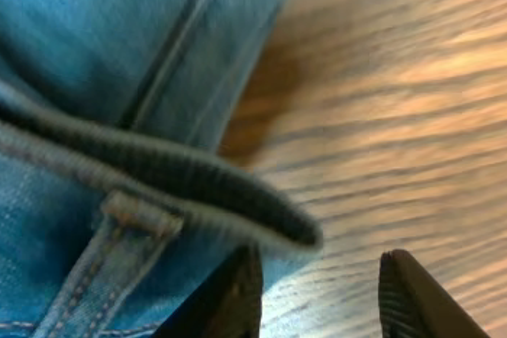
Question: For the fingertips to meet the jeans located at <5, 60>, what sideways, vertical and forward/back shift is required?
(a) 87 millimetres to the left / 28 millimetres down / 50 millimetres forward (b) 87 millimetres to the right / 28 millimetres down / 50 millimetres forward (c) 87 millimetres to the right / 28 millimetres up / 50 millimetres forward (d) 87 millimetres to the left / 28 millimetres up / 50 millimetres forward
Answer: d

